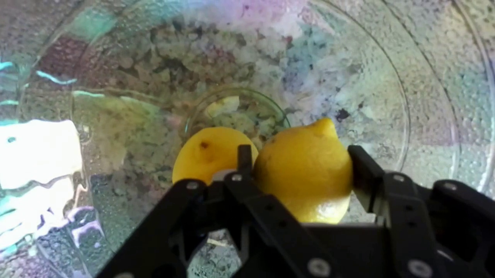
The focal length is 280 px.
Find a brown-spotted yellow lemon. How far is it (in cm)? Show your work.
Position in the image: (207, 154)
Opposite edges: (171, 176), (246, 136)
Apparent size = sqrt((246 - 171)**2 + (176 - 136)**2) = 85 px
Actual size ~ 5.4 cm
Depth = focal length * actual size / apparent size = 280 * 5.4 / 85 = 17.8 cm
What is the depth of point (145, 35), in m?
0.218
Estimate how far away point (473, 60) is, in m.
0.139
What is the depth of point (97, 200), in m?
0.255
